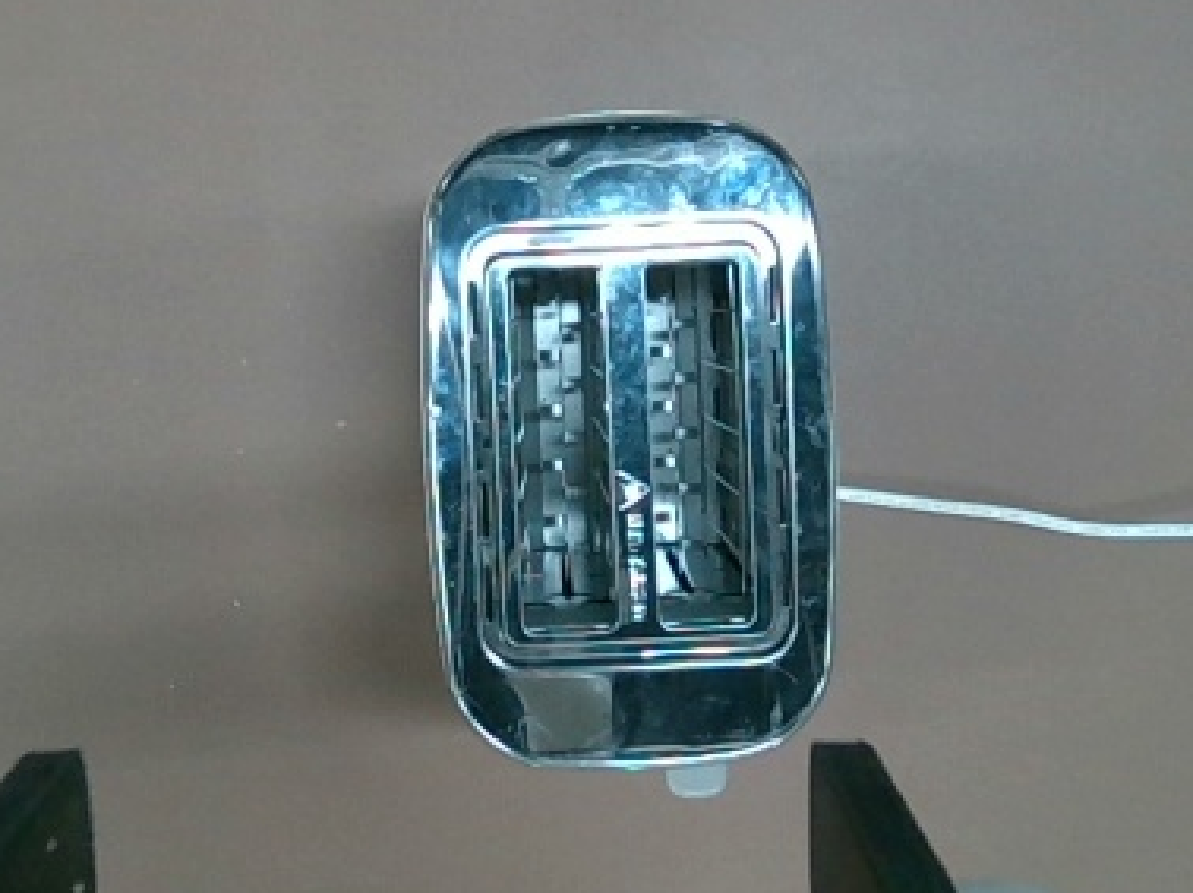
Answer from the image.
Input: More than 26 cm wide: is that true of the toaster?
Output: no
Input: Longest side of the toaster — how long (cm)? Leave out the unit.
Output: 24.4
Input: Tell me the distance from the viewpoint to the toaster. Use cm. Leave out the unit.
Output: 45.9
